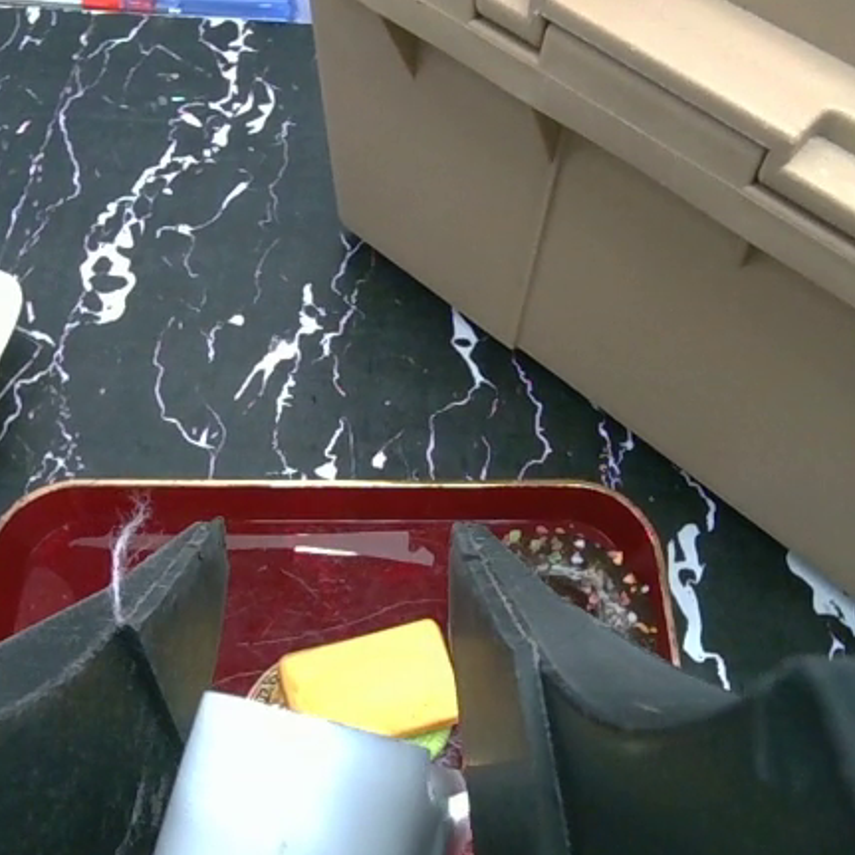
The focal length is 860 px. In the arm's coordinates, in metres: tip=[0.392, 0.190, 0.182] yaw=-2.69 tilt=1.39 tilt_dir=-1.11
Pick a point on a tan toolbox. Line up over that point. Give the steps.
Tan toolbox: at (810, 189)
Where the gripper would land: (359, 716)
Gap right in the image ≈ 0.098 m
Gap up in the image ≈ 0.072 m
Image right, in the arm's axes = (cos(yaw), sin(yaw)) = (cos(-2.69), sin(-2.69)) = (-0.900, -0.436)
Image up, in the arm's axes = (-sin(yaw), cos(yaw)) = (0.436, -0.900)
Move = gap right × image right + gap up × image up = 0.098 × (-0.900, -0.436) + 0.072 × (0.436, -0.900) = (-0.057, -0.108) m
Goal = tip + move = (0.392, 0.190) + (-0.057, -0.108) = (0.335, 0.082) m
Length of the move = √((-0.057)² + (-0.108)²) = 0.122 m
Lined up before the move (within 0.02 m)? 0.122 ≥ 0.02, so no
